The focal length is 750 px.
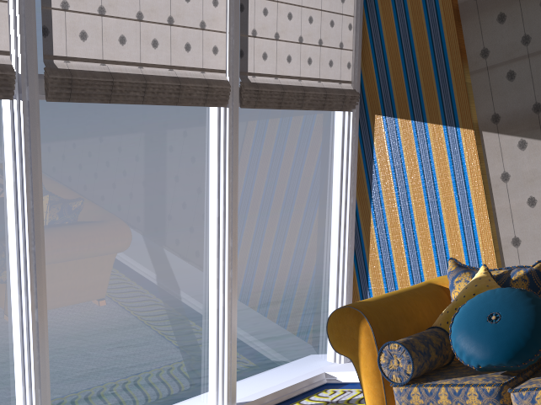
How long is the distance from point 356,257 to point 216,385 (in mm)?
1708

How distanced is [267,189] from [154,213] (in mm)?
4932

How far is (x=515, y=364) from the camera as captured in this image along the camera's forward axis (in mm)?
3245

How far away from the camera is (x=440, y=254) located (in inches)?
226

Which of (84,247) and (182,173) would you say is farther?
(182,173)

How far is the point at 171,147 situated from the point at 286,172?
4962 millimetres

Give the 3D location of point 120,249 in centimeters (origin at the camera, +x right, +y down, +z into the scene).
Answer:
(-555, 175, 2761)

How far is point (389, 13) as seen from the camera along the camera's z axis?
5.91 meters

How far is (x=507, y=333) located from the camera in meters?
3.28

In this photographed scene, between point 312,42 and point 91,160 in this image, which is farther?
point 91,160

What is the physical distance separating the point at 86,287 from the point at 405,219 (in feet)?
73.6

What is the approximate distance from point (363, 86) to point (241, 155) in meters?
24.3

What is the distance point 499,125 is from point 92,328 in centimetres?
2342

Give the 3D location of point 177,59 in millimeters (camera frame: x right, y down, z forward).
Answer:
(-573, -878, 4685)

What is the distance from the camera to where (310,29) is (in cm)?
563

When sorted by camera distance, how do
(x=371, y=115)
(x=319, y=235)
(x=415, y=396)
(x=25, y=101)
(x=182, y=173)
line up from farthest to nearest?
(x=319, y=235)
(x=182, y=173)
(x=371, y=115)
(x=25, y=101)
(x=415, y=396)

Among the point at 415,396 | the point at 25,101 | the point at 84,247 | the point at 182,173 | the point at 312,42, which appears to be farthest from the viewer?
the point at 182,173

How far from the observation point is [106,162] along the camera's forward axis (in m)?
27.8

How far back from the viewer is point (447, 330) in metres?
3.77

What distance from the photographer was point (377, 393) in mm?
3674

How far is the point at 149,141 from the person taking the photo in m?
28.7

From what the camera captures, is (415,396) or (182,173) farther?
(182,173)

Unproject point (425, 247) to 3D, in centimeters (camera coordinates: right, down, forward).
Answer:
(121, 35, 583)
